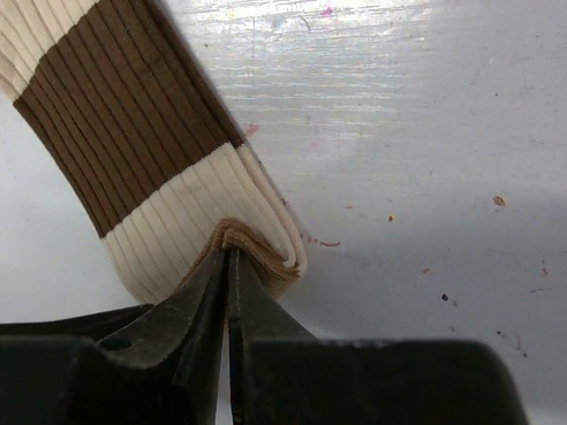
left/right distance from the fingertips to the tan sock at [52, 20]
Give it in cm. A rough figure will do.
Looks like 7 cm to the left.
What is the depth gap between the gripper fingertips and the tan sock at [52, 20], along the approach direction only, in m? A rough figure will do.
Close to 0.08 m.
